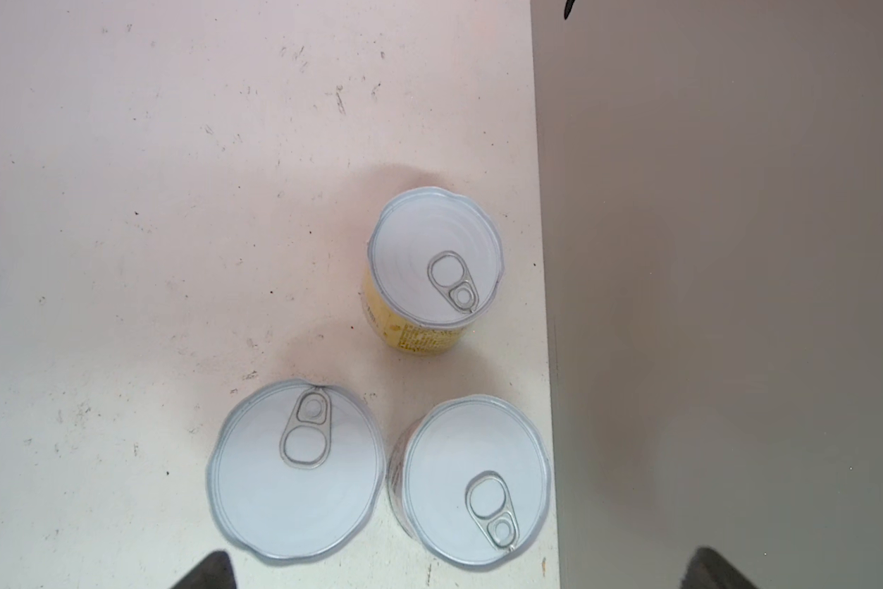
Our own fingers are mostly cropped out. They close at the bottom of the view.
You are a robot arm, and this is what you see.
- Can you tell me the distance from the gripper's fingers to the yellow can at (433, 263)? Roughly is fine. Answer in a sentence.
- Measured at the fingertips, my distance to the yellow can at (433, 263) is 17 cm.
